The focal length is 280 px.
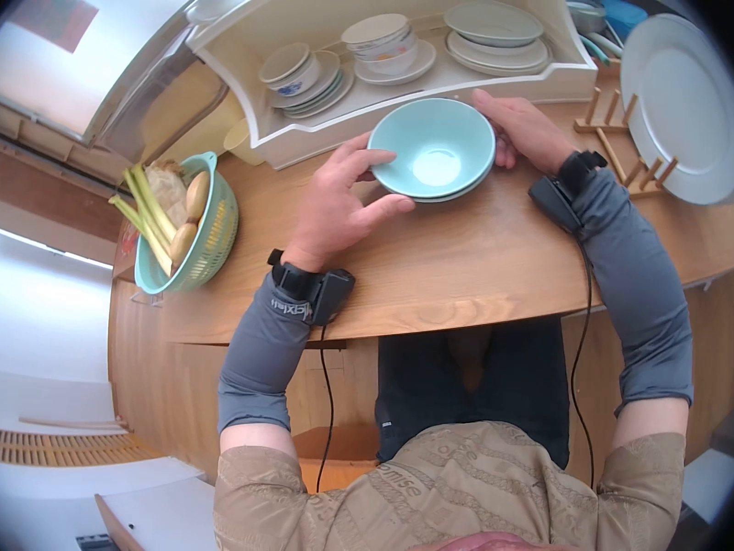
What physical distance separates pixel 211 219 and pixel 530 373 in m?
0.627

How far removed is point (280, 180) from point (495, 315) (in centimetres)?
40.2

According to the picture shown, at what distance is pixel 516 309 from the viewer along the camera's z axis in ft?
0.925

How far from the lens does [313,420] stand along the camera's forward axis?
3.911ft

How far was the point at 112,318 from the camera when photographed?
8.460 feet

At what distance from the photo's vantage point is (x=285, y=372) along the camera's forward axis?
345 millimetres

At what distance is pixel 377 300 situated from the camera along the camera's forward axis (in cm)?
33.9

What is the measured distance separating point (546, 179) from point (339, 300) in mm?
277

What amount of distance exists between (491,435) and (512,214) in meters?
0.320

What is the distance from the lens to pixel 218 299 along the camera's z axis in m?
0.457

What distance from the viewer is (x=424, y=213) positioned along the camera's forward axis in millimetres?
340

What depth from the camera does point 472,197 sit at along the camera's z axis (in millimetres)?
324

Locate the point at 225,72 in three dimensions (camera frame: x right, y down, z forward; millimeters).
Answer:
(-234, -351, 341)

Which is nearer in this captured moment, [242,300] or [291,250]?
[291,250]

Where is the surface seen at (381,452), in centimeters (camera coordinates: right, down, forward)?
(3.4, 36.6, 50.3)

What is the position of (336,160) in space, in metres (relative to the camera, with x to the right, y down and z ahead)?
(-0.032, -0.126, 0.291)

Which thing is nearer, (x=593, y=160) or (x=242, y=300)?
(x=593, y=160)

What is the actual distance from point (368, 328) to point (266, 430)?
178 mm

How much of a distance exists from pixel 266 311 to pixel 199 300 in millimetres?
267

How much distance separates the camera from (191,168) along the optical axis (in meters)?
0.428
